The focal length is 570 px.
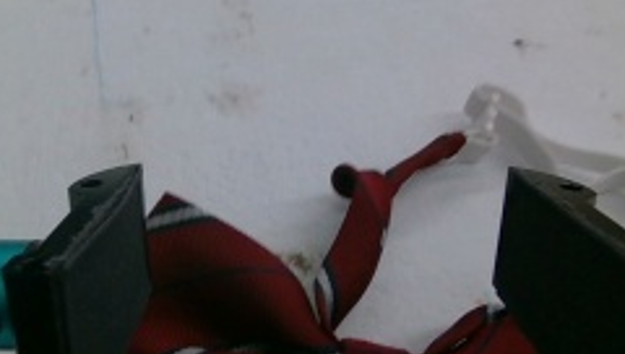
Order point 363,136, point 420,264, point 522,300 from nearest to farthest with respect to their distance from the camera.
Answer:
point 522,300 < point 420,264 < point 363,136

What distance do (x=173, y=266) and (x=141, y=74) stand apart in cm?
10.4

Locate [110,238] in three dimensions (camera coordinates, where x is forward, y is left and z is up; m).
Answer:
(0.080, 0.029, -0.009)

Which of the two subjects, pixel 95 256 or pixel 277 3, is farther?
pixel 277 3

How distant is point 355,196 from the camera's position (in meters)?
0.16

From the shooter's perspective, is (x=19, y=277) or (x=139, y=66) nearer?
(x=19, y=277)

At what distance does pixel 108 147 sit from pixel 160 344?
0.273 feet

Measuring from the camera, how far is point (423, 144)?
0.20 meters

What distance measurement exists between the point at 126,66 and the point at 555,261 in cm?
16.8

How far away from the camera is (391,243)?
16.5cm

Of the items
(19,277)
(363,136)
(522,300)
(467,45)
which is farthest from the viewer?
(467,45)

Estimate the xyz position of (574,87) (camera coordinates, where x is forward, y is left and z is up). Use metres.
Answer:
(0.229, -0.102, 0.035)

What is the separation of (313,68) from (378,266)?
9.1cm

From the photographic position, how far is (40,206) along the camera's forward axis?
0.16 meters

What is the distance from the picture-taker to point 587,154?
198 millimetres

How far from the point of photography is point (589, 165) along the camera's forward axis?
7.81 inches

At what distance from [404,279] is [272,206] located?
0.143 feet

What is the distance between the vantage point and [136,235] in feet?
0.30

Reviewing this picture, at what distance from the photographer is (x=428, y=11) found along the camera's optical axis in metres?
0.26

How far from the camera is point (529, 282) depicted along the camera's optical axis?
0.10 meters

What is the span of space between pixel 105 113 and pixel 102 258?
0.12 m

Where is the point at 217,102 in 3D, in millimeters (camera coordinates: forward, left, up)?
(199, 34, 26)
